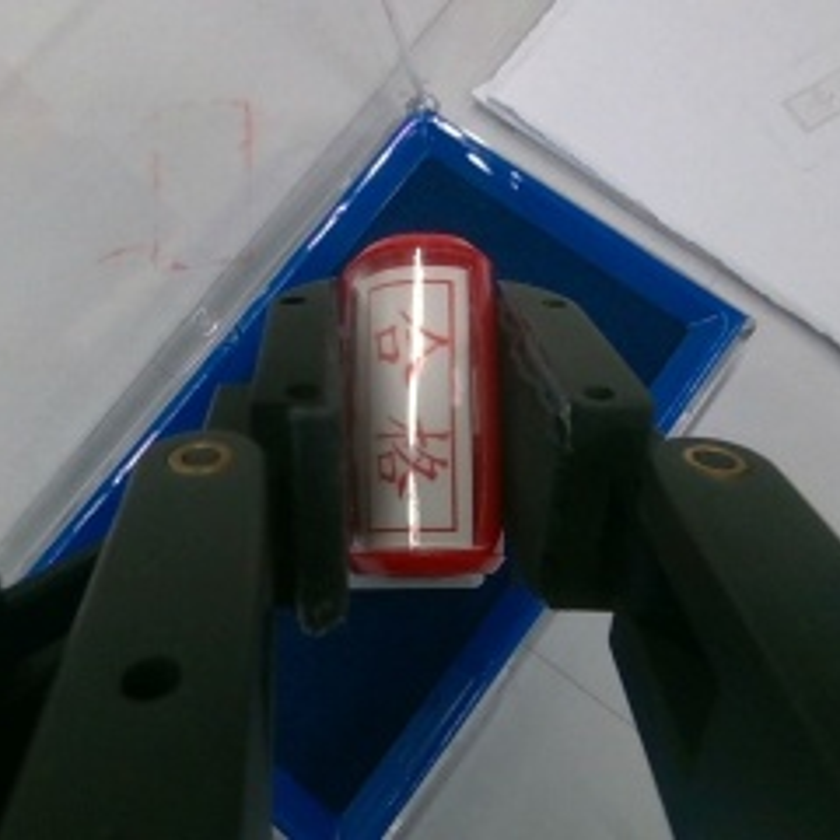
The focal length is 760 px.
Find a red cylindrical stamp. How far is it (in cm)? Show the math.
Pixel: (418, 306)
Edge pixels: (416, 235), (424, 575)
Size in the image = √((424 − 416)² + (575 − 235)²) = 340 px
Physical size ≈ 4.8 cm
Distance from the camera = focal length × physical size / size in the image = 760 × 4.8 / 340 = 10.7 cm
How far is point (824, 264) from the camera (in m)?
0.169
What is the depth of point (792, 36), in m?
0.180
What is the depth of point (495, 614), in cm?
14.3
